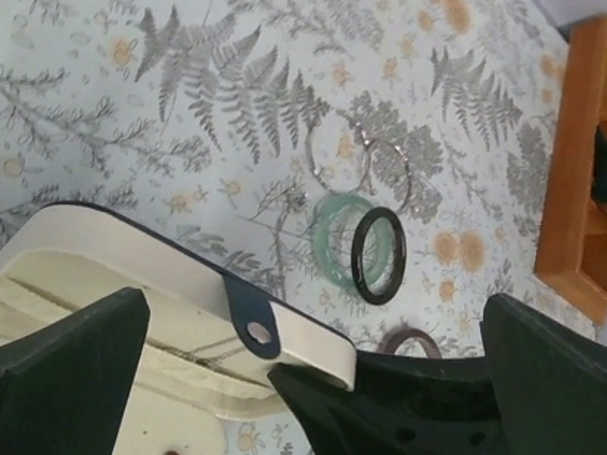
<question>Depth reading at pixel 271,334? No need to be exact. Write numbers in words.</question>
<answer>eight inches</answer>
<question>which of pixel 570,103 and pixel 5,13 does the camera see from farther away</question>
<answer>pixel 570,103</answer>
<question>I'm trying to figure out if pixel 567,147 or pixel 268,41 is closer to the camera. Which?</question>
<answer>pixel 268,41</answer>
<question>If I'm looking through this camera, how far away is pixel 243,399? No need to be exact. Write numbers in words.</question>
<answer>thirteen inches</answer>
